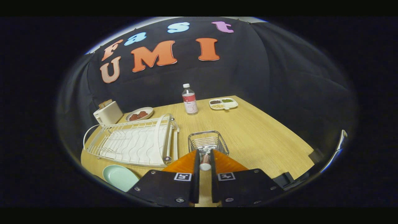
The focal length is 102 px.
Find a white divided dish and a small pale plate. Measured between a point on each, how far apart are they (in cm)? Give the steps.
White divided dish: pixel (223, 104), depth: about 57.7 cm
Small pale plate: pixel (139, 114), depth: about 58.4 cm
Difference across the image: about 53.6 cm
Depth difference = 58.4 - 57.7 = 0.7 cm
Total distance = sqrt(difference across the image^2 + depth difference^2) = sqrt(53.6^2 + 0.7^2) = 53.6 cm
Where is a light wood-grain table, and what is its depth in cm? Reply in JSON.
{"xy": [255, 136], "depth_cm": 32.1}
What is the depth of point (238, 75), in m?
0.672
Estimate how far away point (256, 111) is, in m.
0.499
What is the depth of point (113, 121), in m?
0.504
